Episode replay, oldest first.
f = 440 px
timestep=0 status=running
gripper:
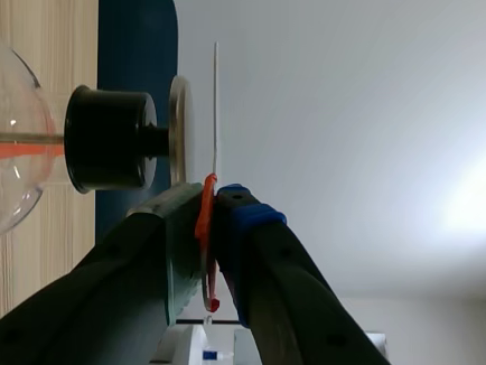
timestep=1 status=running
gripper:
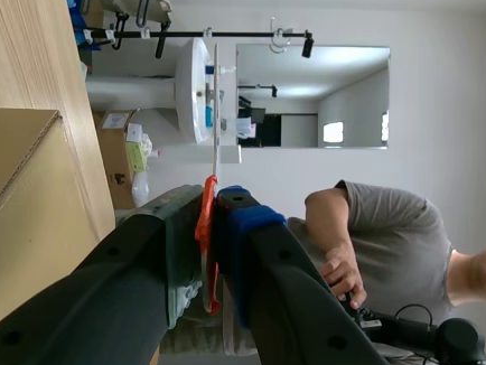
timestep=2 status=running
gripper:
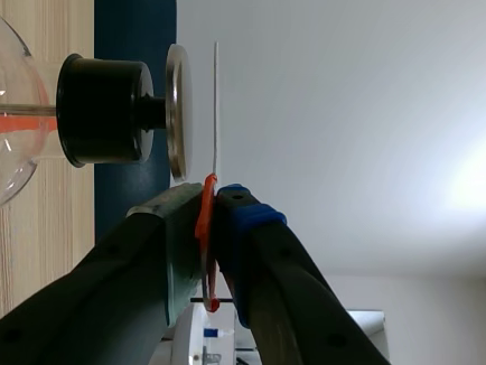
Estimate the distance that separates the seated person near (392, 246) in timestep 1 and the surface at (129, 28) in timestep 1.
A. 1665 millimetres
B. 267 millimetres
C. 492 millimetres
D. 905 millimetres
A
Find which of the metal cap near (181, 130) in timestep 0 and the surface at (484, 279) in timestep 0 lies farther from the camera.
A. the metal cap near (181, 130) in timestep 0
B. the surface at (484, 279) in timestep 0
B
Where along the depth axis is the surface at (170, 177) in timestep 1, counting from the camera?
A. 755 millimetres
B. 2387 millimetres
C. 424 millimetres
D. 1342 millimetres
B
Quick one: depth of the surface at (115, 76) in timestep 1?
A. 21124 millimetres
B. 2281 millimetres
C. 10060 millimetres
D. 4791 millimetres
B
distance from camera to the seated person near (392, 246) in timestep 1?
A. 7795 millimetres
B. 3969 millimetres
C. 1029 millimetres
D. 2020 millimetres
C
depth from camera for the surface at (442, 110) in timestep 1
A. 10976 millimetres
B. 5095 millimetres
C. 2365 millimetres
C
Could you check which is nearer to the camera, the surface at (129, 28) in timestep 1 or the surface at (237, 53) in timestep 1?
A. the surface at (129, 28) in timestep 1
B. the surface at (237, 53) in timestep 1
A
